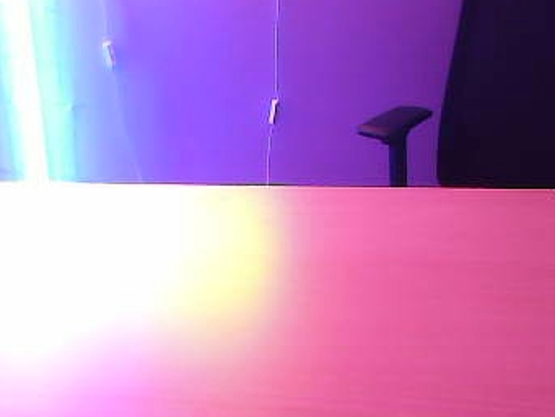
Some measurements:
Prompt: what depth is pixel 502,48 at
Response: Its depth is about 152.0 cm.

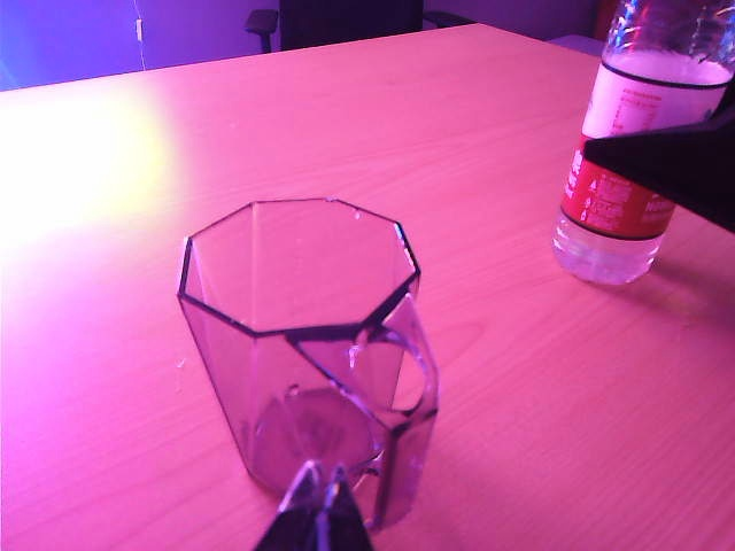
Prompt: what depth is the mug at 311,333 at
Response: Its depth is about 14.7 cm.

